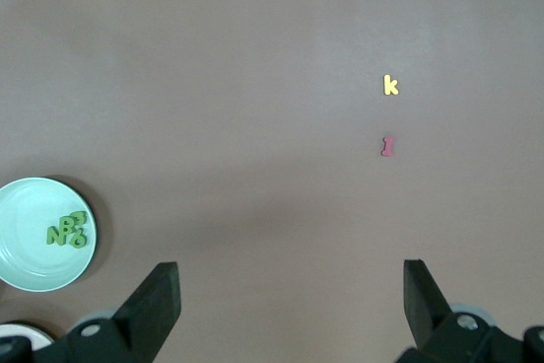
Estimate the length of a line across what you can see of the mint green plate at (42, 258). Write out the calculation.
Real span ≈ 19.4 cm
Opposite edges: (48, 179), (48, 290)
Span in the image = 290 − 179 = 111 px
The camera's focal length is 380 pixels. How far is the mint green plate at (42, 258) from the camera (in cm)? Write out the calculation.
Distance = focal length × real span ÷ span in the image = 380 × 19.4 ÷ 111 = 66.4 cm
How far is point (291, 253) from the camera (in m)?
0.671
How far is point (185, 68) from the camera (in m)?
0.653
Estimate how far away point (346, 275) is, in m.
0.674
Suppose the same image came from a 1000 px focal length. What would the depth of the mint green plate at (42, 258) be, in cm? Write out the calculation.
Distance = focal length × real span ÷ span in the image = 1000 × 19.4 ÷ 111 = 174.8 cm
